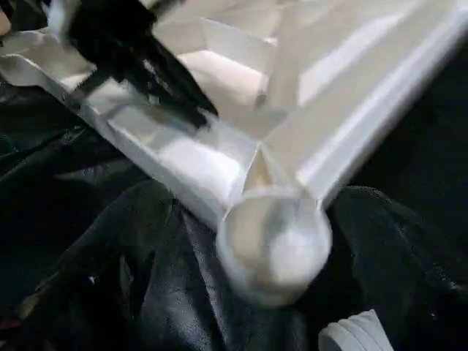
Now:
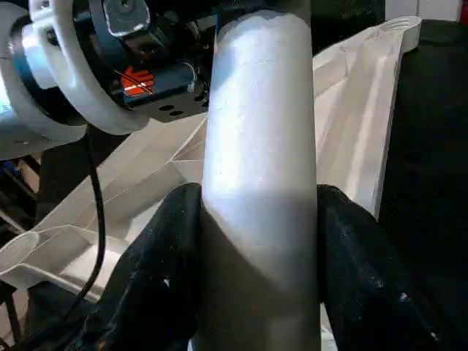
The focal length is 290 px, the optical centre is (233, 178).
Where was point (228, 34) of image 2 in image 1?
out of view
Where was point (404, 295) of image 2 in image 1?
on the gripper
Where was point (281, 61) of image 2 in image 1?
out of view
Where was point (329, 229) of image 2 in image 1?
on the gripper
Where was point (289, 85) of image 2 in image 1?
out of view
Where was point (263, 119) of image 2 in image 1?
out of view
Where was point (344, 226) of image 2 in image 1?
on the gripper
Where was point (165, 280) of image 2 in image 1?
on the gripper
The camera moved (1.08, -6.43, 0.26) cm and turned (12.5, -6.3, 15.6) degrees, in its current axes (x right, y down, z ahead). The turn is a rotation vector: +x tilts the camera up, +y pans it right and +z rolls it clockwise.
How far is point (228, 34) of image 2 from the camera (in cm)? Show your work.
In image 1: out of view, so can't triangulate
Estimated depth ≈ 10.7 cm
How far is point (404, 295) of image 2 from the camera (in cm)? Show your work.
In image 1: it moves with the camera, so can't triangulate
Estimated depth ≈ 5.8 cm
